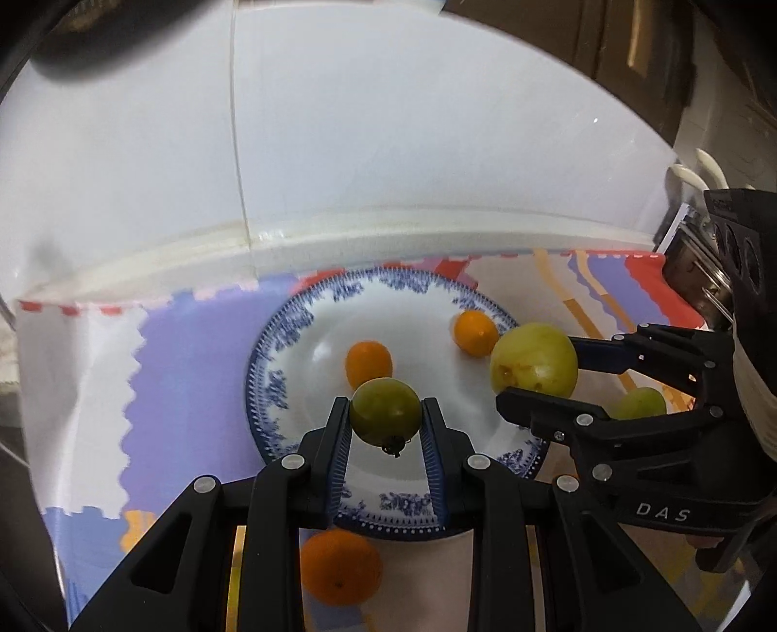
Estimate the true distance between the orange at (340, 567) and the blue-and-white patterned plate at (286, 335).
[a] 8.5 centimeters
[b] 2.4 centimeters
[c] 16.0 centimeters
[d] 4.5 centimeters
c

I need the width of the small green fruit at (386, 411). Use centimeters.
2.7 centimeters

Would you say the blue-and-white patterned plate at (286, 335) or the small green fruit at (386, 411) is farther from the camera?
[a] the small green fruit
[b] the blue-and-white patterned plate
b

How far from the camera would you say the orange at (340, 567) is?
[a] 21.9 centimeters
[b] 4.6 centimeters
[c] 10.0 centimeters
c

